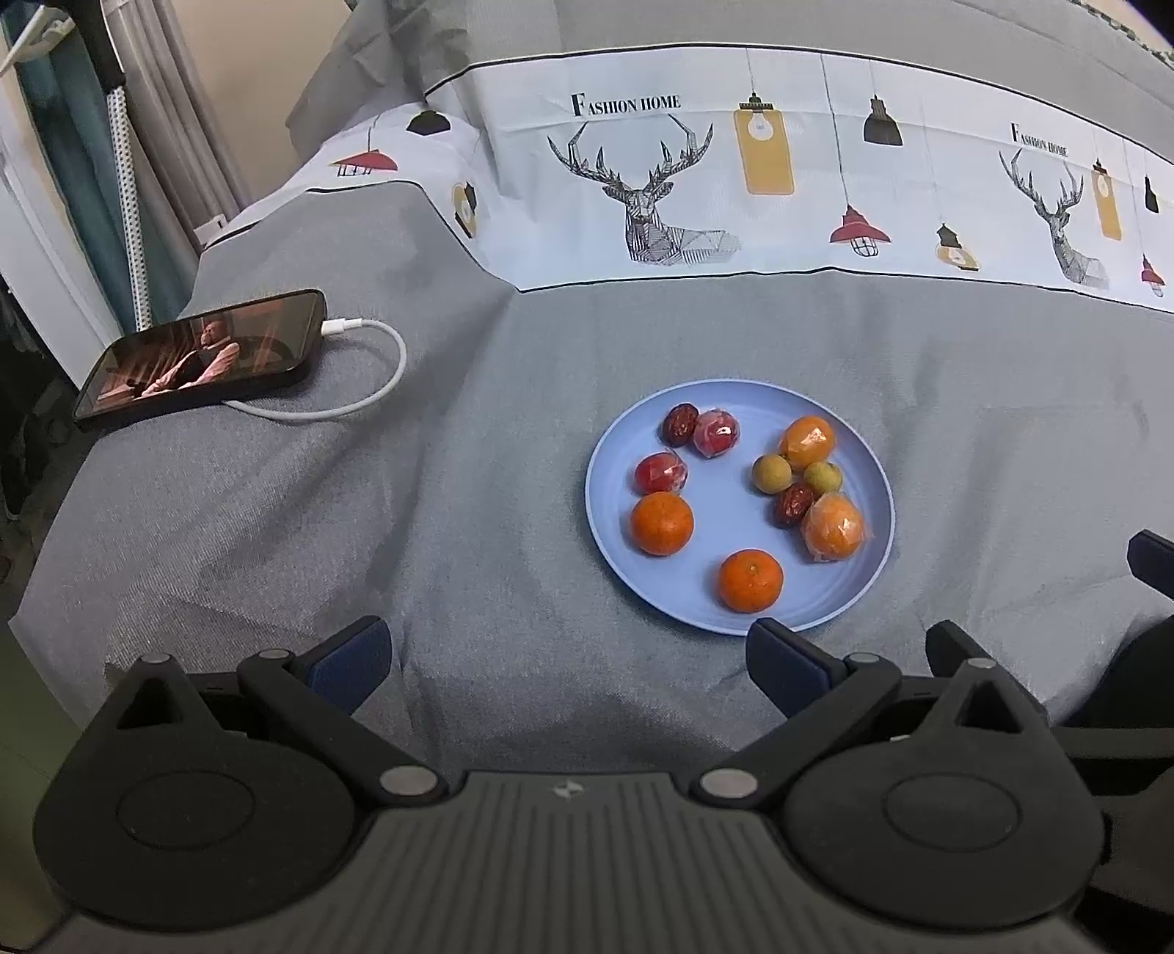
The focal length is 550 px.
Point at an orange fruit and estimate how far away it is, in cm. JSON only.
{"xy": [752, 574], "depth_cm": 29.1}
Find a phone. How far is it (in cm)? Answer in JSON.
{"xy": [238, 352], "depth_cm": 24.8}
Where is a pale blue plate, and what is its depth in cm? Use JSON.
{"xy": [731, 514], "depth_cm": 34.8}
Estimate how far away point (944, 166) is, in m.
0.495
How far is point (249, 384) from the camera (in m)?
0.240
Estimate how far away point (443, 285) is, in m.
0.415
